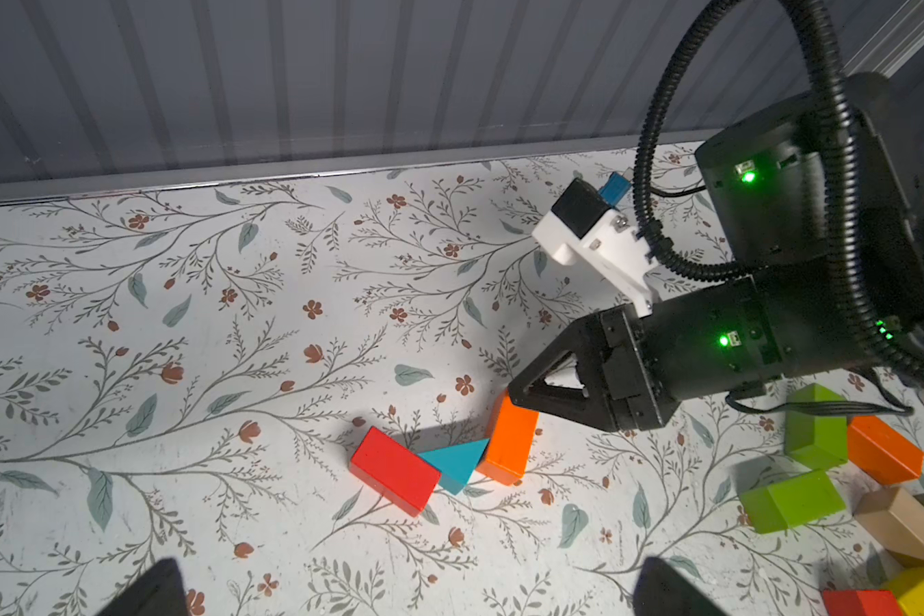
In the left-right direction, the teal block seen at column 455, row 461 is displaced from the claw by 34 mm to the right.
In the left-right direction, the green brick seen at column 797, row 500 is displaced from the claw by 297 mm to the right.
For the fingertips to be even with the teal block seen at column 455, row 461, the arm must advance 184 mm.
The along-axis distance from the fingertips to the green brick seen at column 797, row 500 works out to 190 mm.
